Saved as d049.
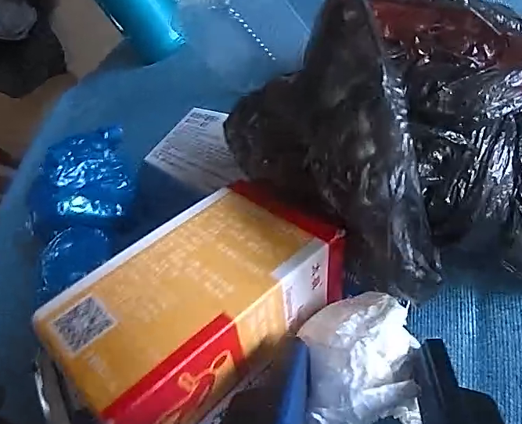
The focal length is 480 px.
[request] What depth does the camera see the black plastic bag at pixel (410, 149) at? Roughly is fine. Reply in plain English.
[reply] From the lens, the black plastic bag at pixel (410, 149) is about 11 centimeters away.
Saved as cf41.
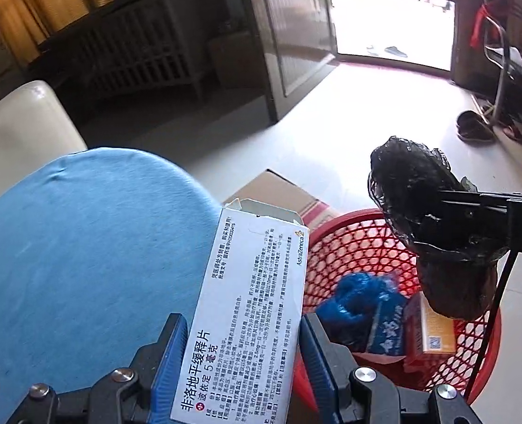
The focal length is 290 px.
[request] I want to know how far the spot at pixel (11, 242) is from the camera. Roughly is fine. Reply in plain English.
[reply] From the lens, the spot at pixel (11, 242) is about 34 centimeters away.
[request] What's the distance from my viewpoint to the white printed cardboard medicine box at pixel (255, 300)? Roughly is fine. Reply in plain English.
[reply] Relative to the camera, the white printed cardboard medicine box at pixel (255, 300) sits at a depth of 11 centimeters.
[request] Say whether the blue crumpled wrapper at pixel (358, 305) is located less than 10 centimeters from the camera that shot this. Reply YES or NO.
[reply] NO
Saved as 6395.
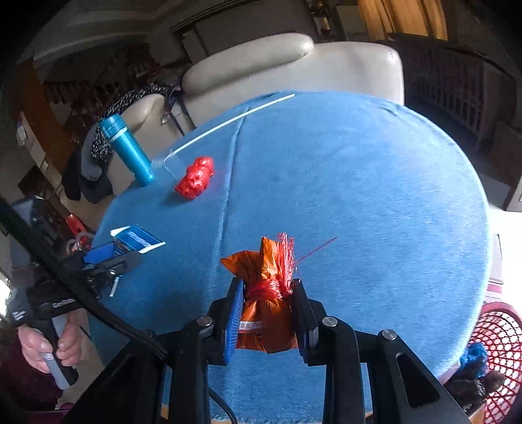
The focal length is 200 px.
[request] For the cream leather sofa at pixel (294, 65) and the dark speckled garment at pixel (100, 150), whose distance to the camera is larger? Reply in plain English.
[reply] Of the cream leather sofa at pixel (294, 65) and the dark speckled garment at pixel (100, 150), the one farther from the camera is the dark speckled garment.
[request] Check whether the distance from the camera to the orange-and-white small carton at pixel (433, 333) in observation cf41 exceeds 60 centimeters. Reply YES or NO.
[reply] NO
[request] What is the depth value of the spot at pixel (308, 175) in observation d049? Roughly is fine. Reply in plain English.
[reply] The estimated depth of the spot at pixel (308, 175) in observation d049 from the camera is 14 centimeters.
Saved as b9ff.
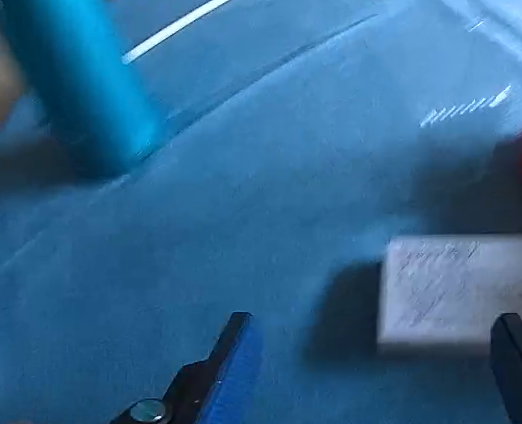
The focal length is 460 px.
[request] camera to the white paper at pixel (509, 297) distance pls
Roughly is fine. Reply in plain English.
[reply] The white paper at pixel (509, 297) appears at a camera distance of 15 centimeters.
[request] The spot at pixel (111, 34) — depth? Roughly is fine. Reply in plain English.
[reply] The spot at pixel (111, 34) is at a depth of 23 centimeters.
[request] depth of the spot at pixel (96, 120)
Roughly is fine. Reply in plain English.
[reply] The picture puts the spot at pixel (96, 120) at a depth of 24 centimeters.
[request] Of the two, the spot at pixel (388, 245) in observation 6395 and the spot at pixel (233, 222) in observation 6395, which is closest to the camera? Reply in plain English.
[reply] When the spot at pixel (388, 245) in observation 6395 and the spot at pixel (233, 222) in observation 6395 are compared by distance to the camera, the closer is the spot at pixel (388, 245) in observation 6395.
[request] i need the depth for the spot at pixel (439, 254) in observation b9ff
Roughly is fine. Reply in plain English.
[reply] As far as I can tell, the spot at pixel (439, 254) in observation b9ff is 17 centimeters from the camera.
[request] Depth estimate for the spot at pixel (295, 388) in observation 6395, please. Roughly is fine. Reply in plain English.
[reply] The camera depth at the spot at pixel (295, 388) in observation 6395 is 12 centimeters.
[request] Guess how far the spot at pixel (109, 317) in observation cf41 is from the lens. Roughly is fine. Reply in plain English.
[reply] The camera depth at the spot at pixel (109, 317) in observation cf41 is 22 centimeters.
